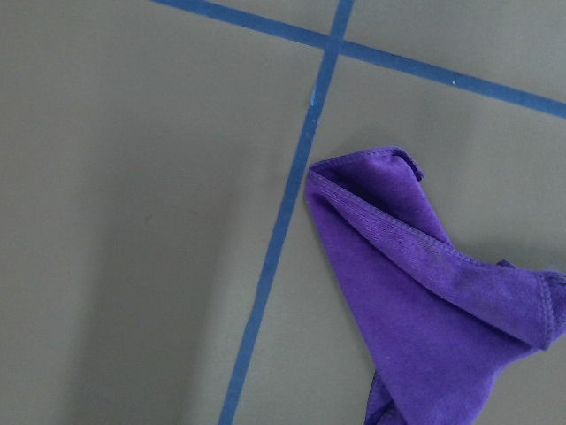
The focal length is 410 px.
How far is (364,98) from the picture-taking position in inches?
11.28

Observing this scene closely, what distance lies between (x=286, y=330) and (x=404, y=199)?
0.126 metres

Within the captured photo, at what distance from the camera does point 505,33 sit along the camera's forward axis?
283 millimetres

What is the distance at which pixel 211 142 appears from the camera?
0.944 feet

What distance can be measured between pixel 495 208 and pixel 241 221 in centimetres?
18.2

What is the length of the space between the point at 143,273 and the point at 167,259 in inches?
0.78

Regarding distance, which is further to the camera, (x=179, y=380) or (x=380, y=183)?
(x=179, y=380)

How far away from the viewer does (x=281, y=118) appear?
0.941 ft

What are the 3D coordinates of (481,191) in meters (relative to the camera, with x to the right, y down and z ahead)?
(0.141, -0.014, 0.292)

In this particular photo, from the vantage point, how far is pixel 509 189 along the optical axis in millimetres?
292

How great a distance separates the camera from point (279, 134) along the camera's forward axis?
0.944 ft

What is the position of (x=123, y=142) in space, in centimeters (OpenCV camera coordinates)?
(-11.3, -4.8, 28.7)

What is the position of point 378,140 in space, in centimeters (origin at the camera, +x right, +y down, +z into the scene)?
(6.6, -5.0, 28.9)

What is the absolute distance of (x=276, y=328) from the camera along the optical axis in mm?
299

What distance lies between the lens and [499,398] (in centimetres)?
30.5

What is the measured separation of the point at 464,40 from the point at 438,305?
0.182m

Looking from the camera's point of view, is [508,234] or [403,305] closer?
[403,305]

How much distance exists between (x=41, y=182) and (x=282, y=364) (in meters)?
0.217

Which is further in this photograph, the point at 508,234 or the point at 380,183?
the point at 508,234

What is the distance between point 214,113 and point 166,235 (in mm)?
92

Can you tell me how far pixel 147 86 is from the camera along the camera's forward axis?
0.284 m
